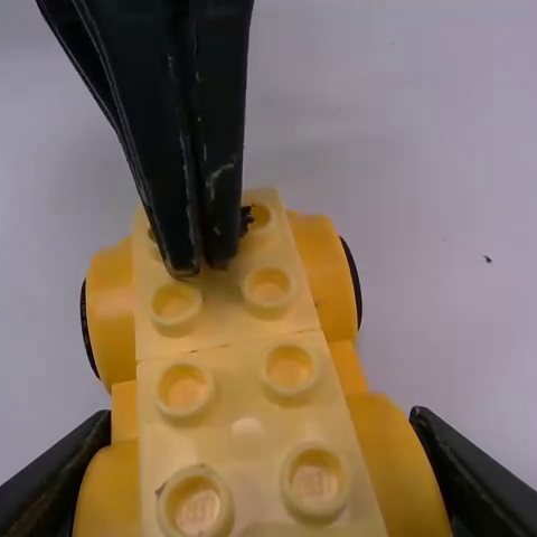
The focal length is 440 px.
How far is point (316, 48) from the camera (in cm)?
21.2
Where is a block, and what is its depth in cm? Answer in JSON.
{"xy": [250, 450], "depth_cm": 6.2}
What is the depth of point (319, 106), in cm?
18.2
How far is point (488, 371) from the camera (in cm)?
11.0
